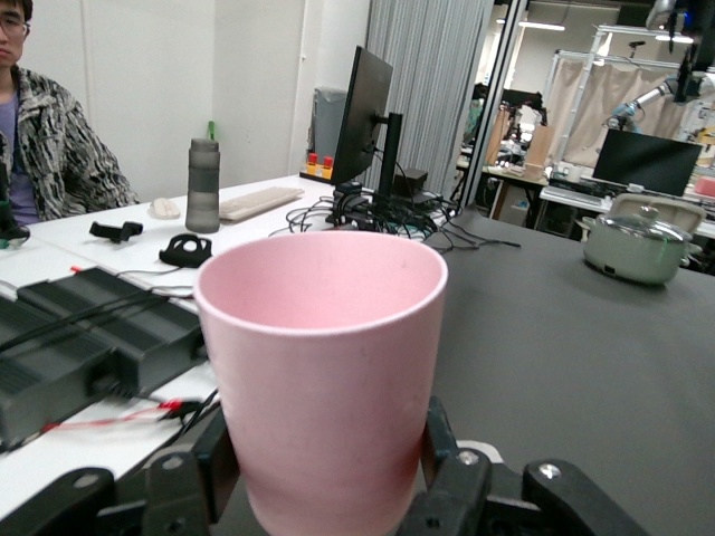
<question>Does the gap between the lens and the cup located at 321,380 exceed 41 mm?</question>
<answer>yep</answer>
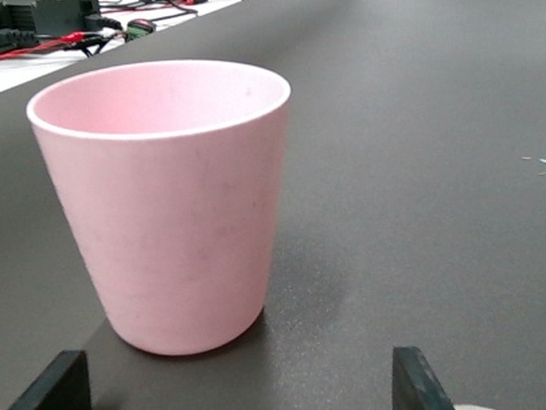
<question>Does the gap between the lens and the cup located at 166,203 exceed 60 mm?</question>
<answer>yep</answer>
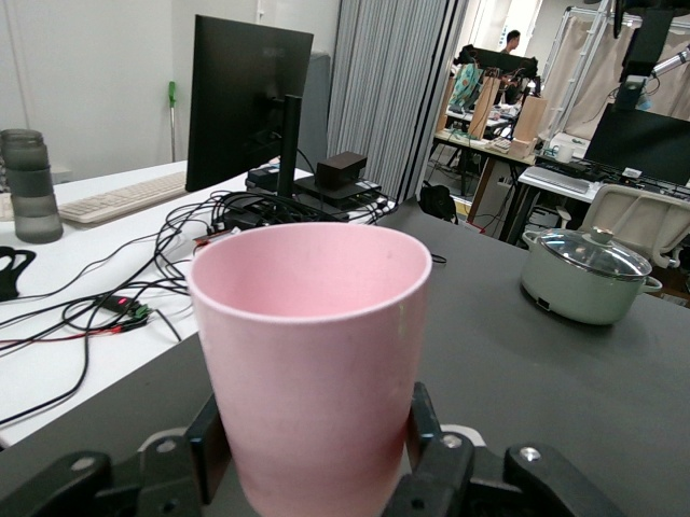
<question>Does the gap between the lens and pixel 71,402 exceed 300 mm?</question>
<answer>yep</answer>
